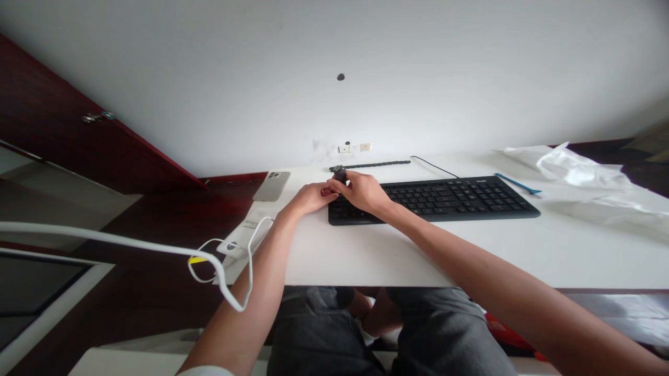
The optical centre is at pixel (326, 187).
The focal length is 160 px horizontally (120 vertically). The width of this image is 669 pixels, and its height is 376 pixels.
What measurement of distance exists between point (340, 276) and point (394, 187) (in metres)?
0.292

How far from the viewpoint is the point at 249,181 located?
5.983 ft

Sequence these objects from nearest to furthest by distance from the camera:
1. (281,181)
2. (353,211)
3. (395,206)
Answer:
(395,206), (353,211), (281,181)

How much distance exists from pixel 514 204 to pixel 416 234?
26.1 cm

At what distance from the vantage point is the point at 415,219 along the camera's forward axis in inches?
10.90

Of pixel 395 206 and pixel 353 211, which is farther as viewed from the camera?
pixel 353 211

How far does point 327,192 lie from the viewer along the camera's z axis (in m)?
0.421

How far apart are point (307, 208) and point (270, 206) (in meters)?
0.149

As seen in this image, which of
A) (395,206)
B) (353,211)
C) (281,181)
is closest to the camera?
(395,206)

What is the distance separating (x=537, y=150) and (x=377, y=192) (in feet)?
1.723

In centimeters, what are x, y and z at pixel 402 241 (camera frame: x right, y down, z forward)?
(15.4, 14.5, 32.7)

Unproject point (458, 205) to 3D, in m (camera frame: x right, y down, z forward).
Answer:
(0.293, 0.053, 0.355)

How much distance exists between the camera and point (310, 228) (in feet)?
1.208

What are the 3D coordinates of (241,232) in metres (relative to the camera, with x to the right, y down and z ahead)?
(-0.192, 0.137, 0.370)

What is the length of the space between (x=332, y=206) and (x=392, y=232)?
0.151m

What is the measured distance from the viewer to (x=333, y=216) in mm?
383

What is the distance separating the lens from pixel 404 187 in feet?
1.373

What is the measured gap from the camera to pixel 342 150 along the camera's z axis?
1359 mm

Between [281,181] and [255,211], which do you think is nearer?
[255,211]

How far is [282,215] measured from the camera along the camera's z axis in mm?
337

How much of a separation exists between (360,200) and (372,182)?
53 mm

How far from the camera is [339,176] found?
0.329 m
